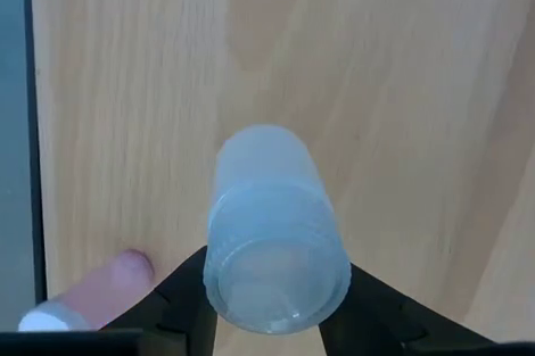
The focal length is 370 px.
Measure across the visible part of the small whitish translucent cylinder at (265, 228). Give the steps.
Real size ≈ 2.9 cm
Opposite edges: (208, 224), (338, 235)
Size in pixels = √((338 − 208)² + (235 − 224)²) = 130 px
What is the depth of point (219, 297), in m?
0.074
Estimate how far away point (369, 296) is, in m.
0.073
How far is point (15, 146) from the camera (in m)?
1.240
